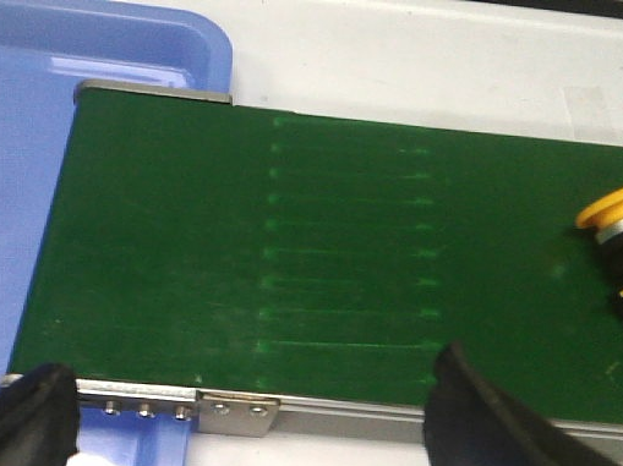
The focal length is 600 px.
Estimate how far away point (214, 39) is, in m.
0.38
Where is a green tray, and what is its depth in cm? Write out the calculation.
Position in the image: (233, 247)
Opposite edges: (47, 228), (605, 279)
Apparent span = √((605 - 47)² + (279 - 228)²) = 560 px
Real span ≈ 25.8 cm
Distance from the camera = focal length · real span / apparent span = 600 · 25.8 / 560 = 27.6 cm
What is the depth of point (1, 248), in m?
0.33
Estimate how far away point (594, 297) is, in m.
0.28
